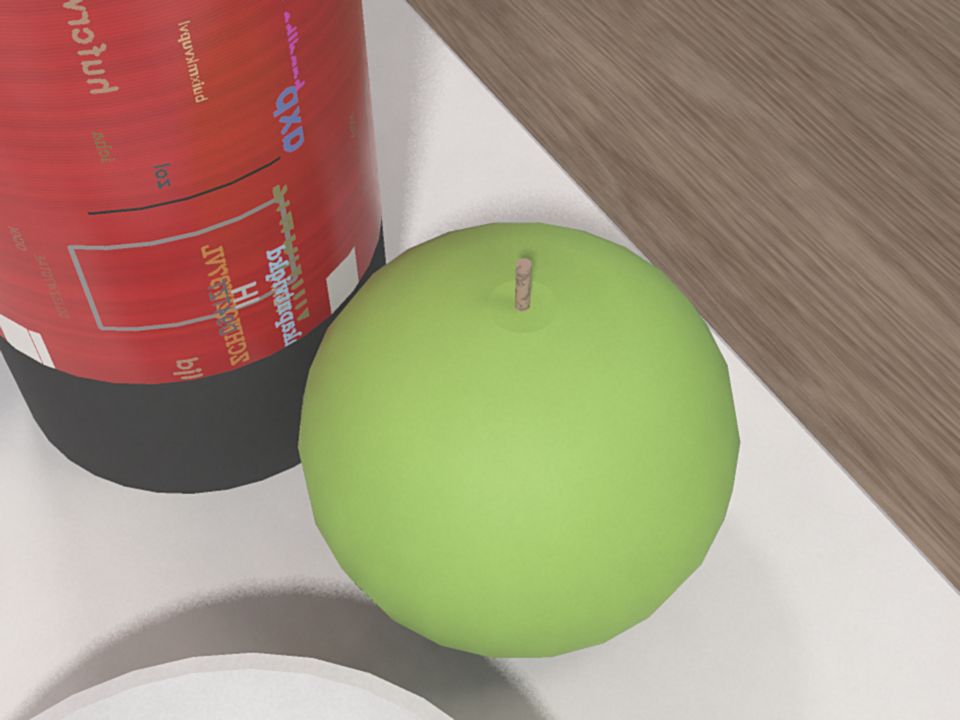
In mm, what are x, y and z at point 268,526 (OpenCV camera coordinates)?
(-45, 36, 268)

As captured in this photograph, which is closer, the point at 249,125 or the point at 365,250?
the point at 249,125

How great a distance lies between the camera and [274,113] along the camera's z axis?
0.206 meters

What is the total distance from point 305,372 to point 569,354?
75mm

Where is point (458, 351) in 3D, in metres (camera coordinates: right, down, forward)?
(-0.003, -0.001, 0.203)

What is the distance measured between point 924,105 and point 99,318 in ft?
5.667

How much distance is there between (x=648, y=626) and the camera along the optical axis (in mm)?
253

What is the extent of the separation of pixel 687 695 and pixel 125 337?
12.8 centimetres

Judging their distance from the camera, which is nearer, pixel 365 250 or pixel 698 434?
pixel 698 434

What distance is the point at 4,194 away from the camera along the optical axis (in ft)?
0.670

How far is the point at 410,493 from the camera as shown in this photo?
0.658 ft

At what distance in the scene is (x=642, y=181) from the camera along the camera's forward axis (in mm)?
1674

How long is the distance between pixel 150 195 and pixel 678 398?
93 millimetres

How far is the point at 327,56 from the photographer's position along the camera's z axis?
0.693 feet

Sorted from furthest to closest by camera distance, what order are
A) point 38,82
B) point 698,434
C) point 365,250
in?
point 365,250 → point 698,434 → point 38,82

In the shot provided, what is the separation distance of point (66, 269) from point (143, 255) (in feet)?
0.047

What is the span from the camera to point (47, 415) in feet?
0.871

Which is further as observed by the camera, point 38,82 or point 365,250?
point 365,250

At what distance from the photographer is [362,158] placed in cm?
24.1

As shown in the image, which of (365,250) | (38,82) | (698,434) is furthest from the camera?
(365,250)

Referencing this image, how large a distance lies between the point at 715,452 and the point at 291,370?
0.090 metres

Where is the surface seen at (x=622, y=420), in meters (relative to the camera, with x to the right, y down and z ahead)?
(0.023, 0.010, 0.200)

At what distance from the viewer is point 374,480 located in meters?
0.204
